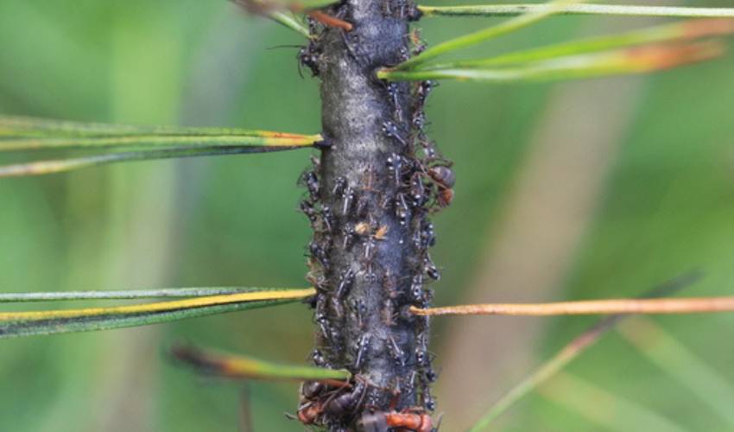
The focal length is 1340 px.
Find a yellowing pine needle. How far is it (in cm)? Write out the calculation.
Pixel: (574, 65)
Opposite edges: (377, 75), (722, 49)
Span in pixels = √((722 - 377)² + (75 - 49)²) = 346 px
Actual span ≈ 3.7 cm
Distance = focal length × actual span / span in pixels = 1340 × 3.7 / 346 = 14.3 cm
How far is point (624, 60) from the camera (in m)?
0.139
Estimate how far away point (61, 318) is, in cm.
18.8
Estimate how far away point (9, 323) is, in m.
0.187
